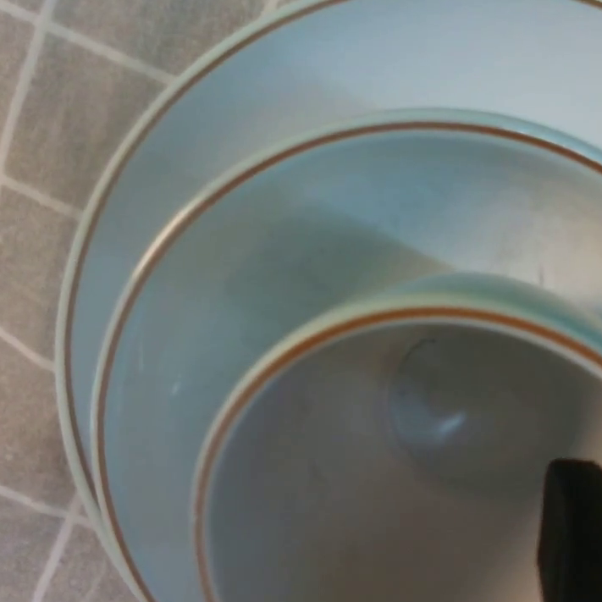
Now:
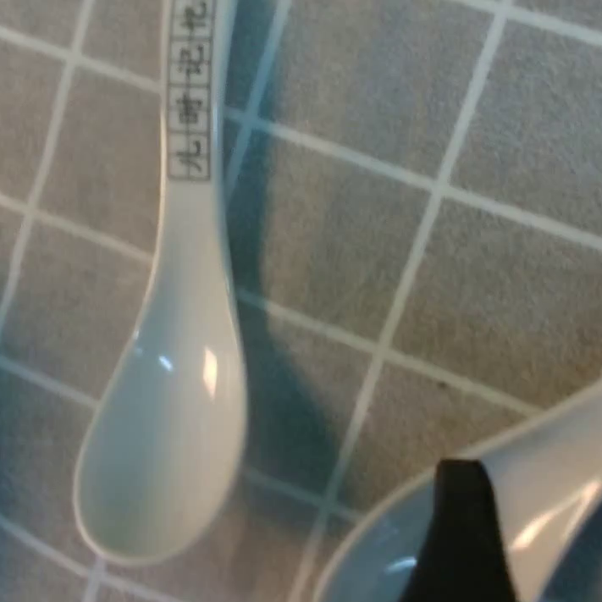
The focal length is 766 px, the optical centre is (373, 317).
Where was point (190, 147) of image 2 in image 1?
out of view
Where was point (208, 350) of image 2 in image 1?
out of view
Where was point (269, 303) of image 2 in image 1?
out of view
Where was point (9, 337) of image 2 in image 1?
out of view
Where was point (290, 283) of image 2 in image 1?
out of view
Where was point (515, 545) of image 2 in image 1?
out of view
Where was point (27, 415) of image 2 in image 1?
out of view
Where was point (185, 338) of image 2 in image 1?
out of view
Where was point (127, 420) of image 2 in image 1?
out of view
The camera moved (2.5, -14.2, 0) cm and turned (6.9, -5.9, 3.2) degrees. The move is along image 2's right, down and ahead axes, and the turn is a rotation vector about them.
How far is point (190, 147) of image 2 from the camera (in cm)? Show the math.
In image 1: out of view, so can't triangulate
Depth by eye ≈ 16.4 cm
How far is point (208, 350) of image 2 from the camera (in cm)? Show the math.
In image 1: out of view, so can't triangulate
Depth by eye ≈ 16.5 cm
